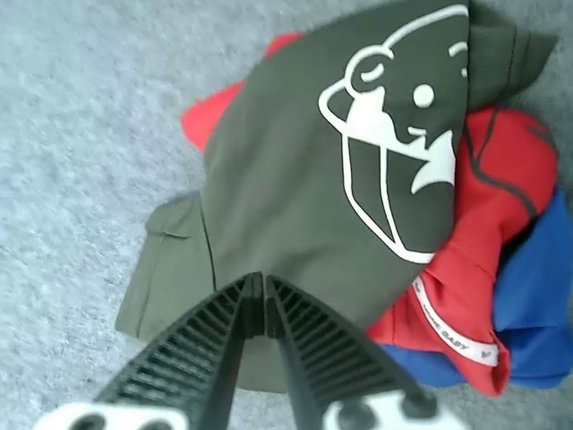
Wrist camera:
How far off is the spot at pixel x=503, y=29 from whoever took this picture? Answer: ~19.8 centimetres
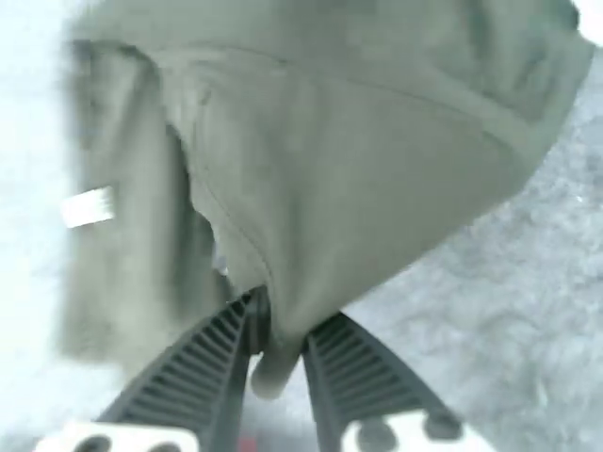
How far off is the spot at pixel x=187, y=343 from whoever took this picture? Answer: ~9.4 centimetres
